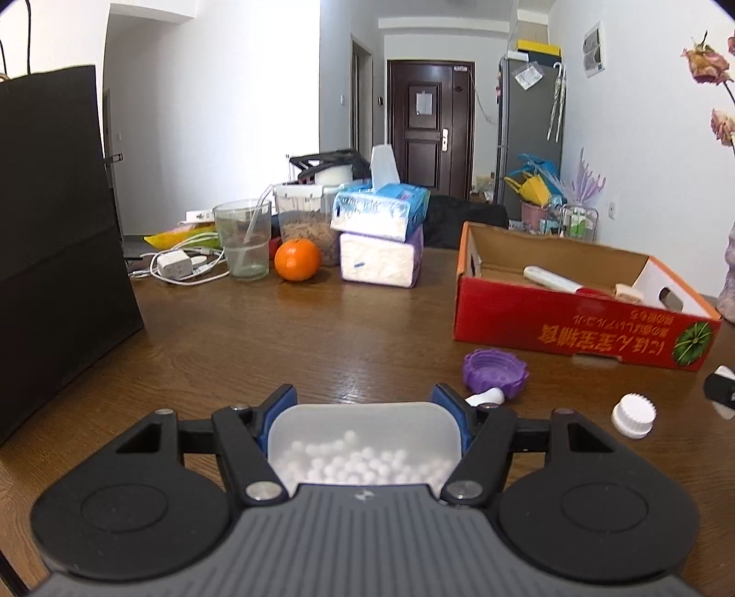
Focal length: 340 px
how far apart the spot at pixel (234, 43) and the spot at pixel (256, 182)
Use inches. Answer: I get 52.7 in.
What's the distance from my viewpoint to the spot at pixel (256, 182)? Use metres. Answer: Its depth is about 2.690 m.
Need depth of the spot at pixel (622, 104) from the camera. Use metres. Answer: Maybe 1.152 m.
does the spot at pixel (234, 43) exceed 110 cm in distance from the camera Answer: Yes
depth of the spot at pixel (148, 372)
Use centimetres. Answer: Estimated at 27.5 cm.
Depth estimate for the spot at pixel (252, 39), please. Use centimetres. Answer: Roughly 210.4 cm.
